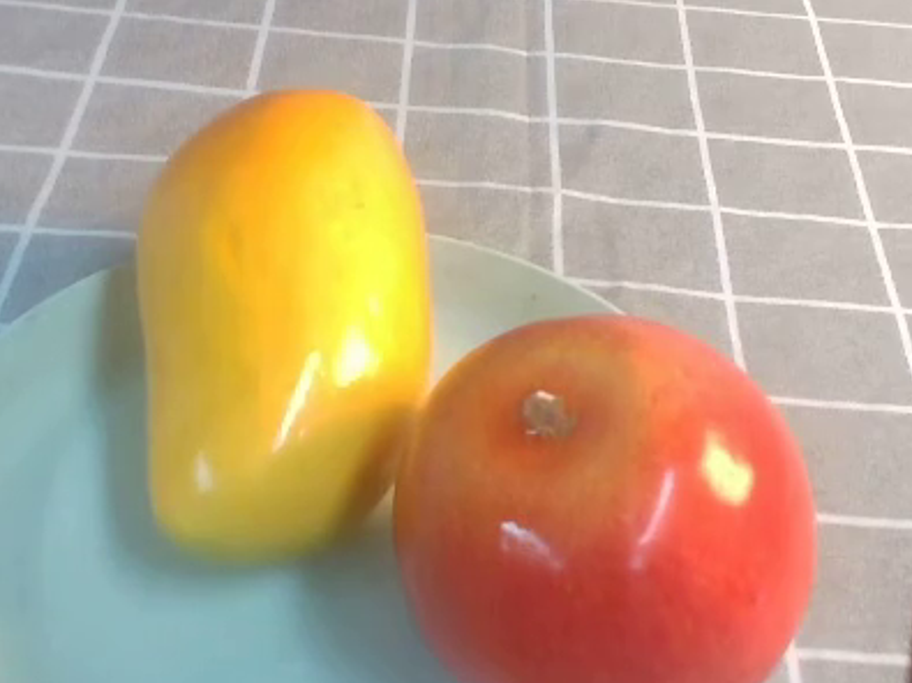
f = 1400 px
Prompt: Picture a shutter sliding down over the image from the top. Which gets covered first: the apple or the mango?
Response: the mango

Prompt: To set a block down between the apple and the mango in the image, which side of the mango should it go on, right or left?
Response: right

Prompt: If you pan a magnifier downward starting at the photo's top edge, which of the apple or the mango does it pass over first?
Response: the mango

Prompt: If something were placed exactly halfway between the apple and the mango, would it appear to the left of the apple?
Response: yes

